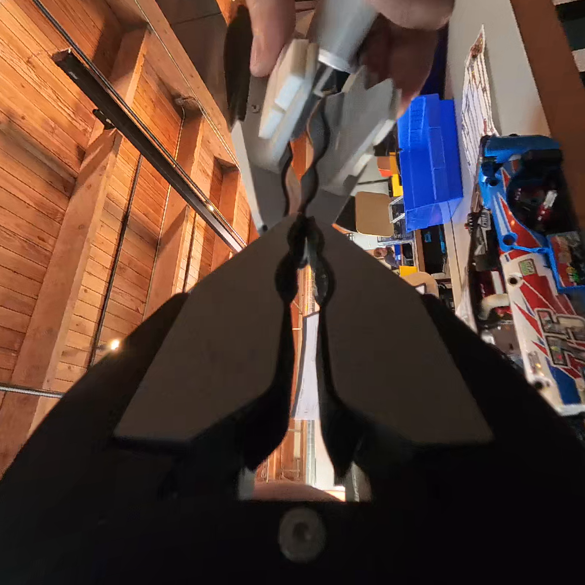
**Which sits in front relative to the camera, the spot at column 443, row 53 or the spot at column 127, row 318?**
the spot at column 443, row 53

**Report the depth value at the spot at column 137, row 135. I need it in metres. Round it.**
3.6 m

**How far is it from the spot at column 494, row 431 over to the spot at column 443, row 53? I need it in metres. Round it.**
0.9 m

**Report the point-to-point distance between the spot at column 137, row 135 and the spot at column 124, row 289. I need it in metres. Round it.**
1.5 m

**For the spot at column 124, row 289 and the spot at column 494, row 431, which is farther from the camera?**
the spot at column 124, row 289

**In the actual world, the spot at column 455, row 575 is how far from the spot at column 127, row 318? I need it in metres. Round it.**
4.3 m

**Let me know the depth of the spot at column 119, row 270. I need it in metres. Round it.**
3.9 m

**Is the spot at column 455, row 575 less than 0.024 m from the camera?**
no

